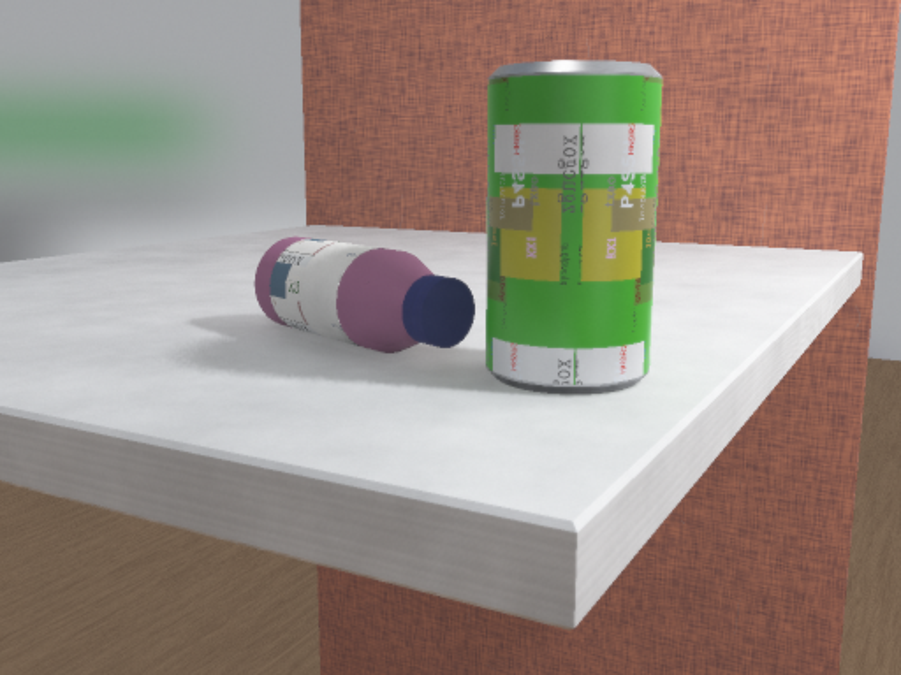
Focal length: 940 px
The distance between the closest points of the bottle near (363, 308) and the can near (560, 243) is 1.2 cm.
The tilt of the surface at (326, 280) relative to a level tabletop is 66 degrees.
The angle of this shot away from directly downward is 78 degrees.
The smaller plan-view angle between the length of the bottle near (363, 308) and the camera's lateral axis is 49 degrees.
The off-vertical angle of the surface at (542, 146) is 0 degrees.
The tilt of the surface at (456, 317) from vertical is 0 degrees.
